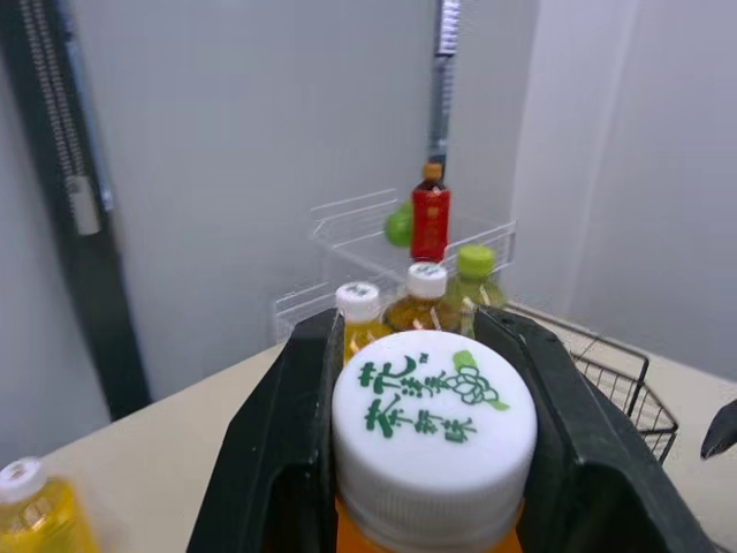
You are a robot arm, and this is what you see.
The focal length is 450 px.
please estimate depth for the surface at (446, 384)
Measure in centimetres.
The surface at (446, 384) sits about 7.1 centimetres away.
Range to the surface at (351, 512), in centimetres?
I'd estimate 6.8 centimetres.
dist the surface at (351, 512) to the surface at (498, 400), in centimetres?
About 2.8 centimetres, straight-line.
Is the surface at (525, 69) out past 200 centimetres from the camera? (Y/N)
N
